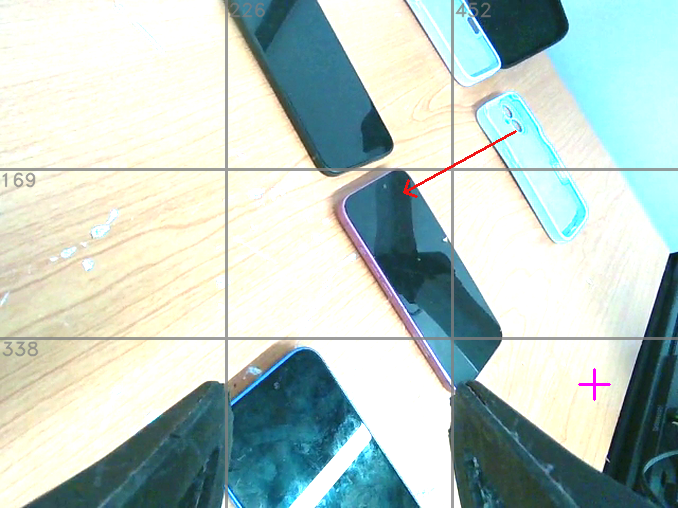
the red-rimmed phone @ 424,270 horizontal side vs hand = Right
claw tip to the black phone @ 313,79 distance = 237 mm
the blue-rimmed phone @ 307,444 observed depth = 195 mm
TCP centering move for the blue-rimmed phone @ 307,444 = Left 15 mm / down 92 mm
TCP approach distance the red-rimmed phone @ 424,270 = 174 mm
